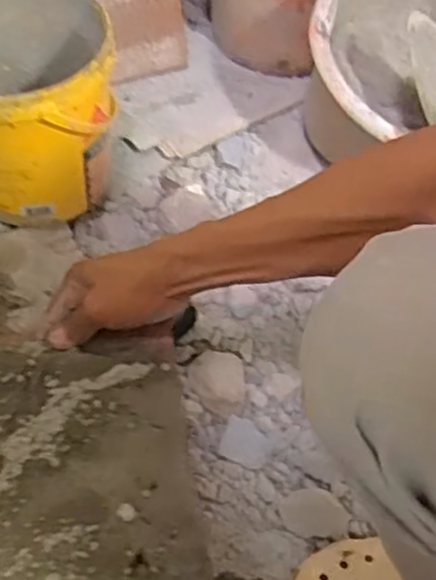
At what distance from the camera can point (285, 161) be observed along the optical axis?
935mm

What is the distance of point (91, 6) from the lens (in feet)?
2.407

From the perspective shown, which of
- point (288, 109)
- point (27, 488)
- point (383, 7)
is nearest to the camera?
point (27, 488)

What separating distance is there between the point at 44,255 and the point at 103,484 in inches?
13.45

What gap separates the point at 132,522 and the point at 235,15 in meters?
0.703

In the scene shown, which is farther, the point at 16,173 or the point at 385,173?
the point at 16,173

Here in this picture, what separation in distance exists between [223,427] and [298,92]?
0.517m

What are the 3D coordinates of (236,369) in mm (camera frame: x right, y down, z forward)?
(18, 81, 753)

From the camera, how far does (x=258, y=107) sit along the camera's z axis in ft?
3.191

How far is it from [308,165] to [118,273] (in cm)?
47.2

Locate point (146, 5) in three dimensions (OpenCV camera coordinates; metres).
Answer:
(-0.094, -0.376, 0.928)

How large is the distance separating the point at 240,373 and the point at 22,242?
276mm

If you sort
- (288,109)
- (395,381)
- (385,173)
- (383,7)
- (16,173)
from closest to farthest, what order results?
(395,381) → (385,173) → (16,173) → (383,7) → (288,109)

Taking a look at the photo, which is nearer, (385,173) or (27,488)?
(385,173)

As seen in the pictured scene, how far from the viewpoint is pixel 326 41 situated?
75.8 centimetres

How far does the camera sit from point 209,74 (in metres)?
0.988

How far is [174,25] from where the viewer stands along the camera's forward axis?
37.79 inches

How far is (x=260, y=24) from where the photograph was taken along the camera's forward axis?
0.938 meters

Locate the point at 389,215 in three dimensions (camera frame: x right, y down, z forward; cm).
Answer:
(10.5, -4.7, 45.7)

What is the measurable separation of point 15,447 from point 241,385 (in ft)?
0.913

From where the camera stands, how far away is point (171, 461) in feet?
1.737

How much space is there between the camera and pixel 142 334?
60.9 cm

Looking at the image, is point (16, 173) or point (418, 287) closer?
point (418, 287)
